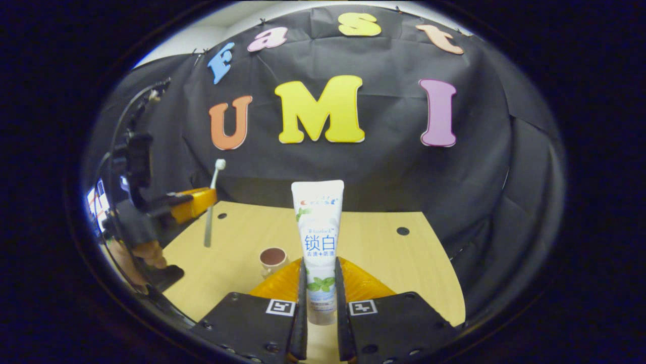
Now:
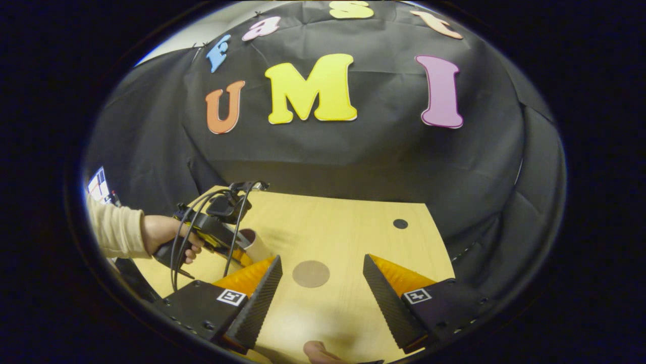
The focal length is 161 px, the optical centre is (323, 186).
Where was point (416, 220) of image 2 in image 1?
[415, 226]
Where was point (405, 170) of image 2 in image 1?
[405, 184]
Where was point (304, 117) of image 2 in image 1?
[314, 138]
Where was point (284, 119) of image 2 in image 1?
[295, 139]
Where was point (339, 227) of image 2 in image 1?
[352, 237]
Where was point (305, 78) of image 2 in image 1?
[316, 99]
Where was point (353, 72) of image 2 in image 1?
[362, 95]
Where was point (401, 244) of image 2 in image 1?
[405, 249]
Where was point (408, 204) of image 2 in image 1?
[407, 213]
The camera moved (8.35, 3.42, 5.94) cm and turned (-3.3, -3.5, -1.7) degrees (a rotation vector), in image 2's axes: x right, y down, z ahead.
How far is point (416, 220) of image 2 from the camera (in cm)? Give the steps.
Match in image 1: (415, 226)
Lens distortion: too large to triangulate
Depth ≈ 50.6 cm
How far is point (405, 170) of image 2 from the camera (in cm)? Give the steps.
Match in image 1: (405, 184)
Lens distortion: too large to triangulate
Depth ≈ 53.2 cm
